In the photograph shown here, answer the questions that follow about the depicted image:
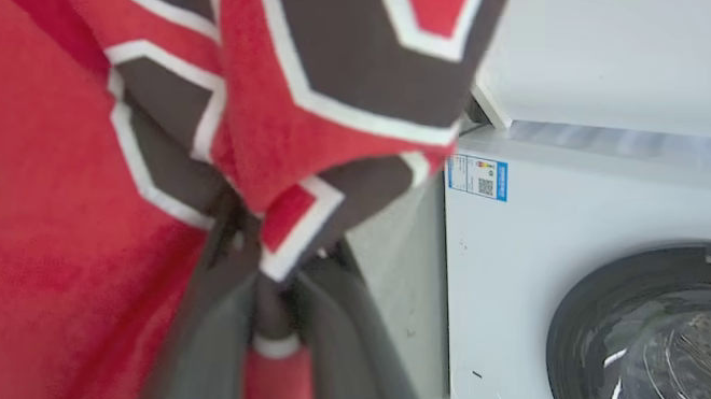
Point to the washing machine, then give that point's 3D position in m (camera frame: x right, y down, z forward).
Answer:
(656, 293), at (0.421, 0.130, 0.829)

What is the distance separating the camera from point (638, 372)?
93.8 cm

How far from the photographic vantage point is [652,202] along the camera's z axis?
31.34 inches

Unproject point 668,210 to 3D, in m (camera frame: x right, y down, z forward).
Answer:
(0.419, 0.012, 0.787)

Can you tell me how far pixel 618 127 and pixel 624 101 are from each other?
0.078 meters

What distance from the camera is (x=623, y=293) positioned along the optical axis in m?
0.860

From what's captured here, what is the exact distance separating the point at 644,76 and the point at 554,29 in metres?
0.140

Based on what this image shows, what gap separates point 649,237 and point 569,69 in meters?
0.262

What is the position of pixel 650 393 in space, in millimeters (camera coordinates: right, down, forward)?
(460, 304, 933)

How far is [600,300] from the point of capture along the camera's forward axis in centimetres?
88.9

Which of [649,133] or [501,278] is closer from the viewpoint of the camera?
[649,133]

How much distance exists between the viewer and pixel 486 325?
1.096m

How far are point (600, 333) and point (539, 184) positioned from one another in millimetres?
258

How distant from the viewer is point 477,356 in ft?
3.770

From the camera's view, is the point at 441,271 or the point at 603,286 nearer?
the point at 603,286

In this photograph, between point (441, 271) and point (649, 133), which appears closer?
point (649, 133)

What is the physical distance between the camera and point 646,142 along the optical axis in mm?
873

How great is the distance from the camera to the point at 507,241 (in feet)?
3.236
